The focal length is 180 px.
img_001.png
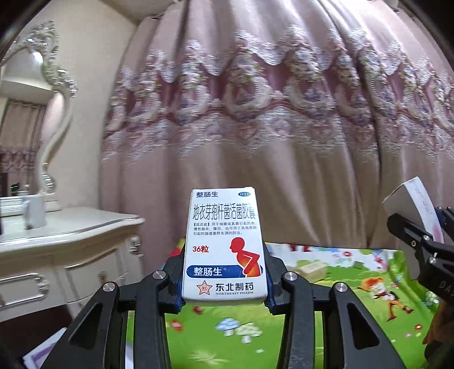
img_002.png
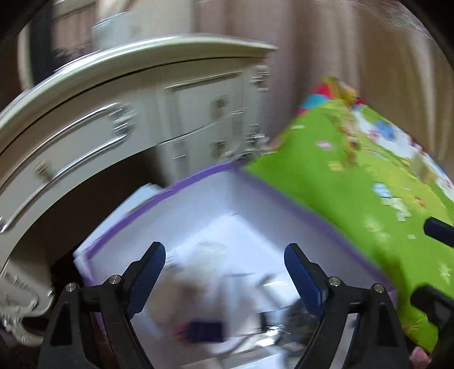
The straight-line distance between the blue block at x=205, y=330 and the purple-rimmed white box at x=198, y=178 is two hundred seventeen millimetres.
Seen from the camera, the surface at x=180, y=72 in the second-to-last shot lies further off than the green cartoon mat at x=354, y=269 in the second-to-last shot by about one hundred fifty-six millimetres.
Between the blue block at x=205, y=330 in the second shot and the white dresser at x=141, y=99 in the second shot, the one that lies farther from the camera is the white dresser.
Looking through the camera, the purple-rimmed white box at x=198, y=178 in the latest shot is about two hundred forty millimetres away.
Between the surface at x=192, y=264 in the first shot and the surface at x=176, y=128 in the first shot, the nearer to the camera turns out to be the surface at x=192, y=264 in the first shot.
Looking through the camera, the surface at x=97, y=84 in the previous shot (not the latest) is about six hundred fifty-three millimetres away.
